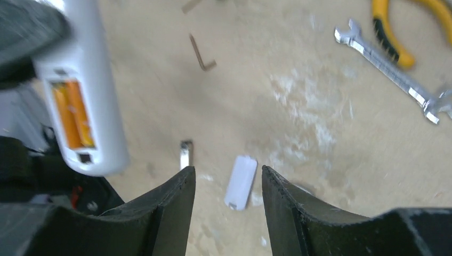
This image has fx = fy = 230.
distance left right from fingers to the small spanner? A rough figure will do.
7 inches to the right
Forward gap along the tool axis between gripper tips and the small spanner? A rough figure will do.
~3 inches
